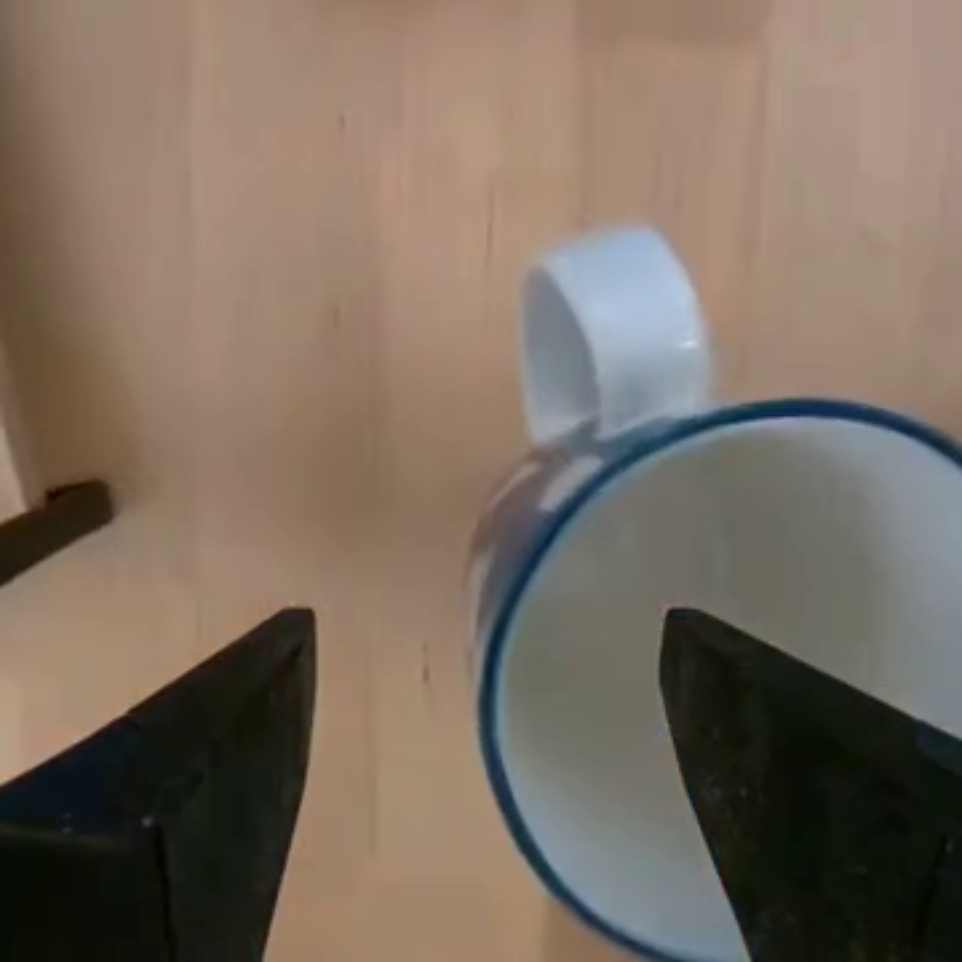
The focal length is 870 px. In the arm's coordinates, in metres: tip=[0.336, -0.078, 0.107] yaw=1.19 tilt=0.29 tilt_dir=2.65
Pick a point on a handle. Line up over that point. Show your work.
Handle: pixel (615, 332)
Where the gripper would land: (432, 537)
Error right in the image ≈ 0.019 m
Error up in the image ≈ 0.040 m
Image right, in the arm's axes = (cos(yaw), sin(yaw)) = (cos(1.19), sin(1.19)) = (0.372, 0.928)
Image up, in the arm's axes = (-sin(yaw), cos(yaw)) = (-0.928, 0.372)
Move = error right × image right + error up × image up = 0.019 × (0.372, 0.928) + 0.040 × (-0.928, 0.372) = (-0.030, 0.033) m
New position = tip + move = (0.336, -0.078) + (-0.030, 0.033) = (0.306, -0.045) m
Length of the move = √((-0.030)² + 0.033²) = 0.045 m
Lined up before the move (within 0.02 m)? 0.045 ≥ 0.02, so no
